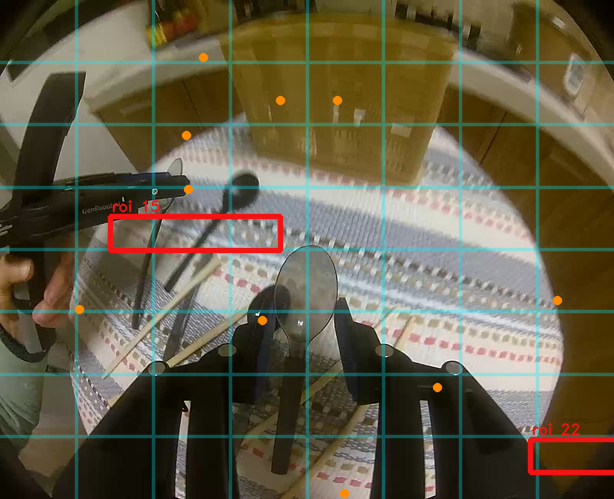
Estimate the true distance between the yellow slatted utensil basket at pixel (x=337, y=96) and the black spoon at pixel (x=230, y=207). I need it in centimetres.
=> 14.3 centimetres
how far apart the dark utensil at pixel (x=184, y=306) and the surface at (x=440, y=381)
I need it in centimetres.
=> 20.0 centimetres
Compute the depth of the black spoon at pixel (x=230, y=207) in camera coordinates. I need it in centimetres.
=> 22.2 centimetres
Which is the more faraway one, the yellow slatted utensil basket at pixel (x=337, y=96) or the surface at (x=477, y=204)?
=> the surface at (x=477, y=204)
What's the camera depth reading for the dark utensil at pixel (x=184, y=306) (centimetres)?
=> 18.8 centimetres
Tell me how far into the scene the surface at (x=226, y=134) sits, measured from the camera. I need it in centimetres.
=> 29.1 centimetres
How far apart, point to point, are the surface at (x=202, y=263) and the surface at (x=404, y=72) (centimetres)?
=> 22.6 centimetres
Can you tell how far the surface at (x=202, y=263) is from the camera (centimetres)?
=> 20.6 centimetres
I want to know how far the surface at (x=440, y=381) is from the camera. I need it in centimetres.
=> 6.2 centimetres
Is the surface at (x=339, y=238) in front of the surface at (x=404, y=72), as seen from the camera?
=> no
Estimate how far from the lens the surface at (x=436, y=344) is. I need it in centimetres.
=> 15.2 centimetres
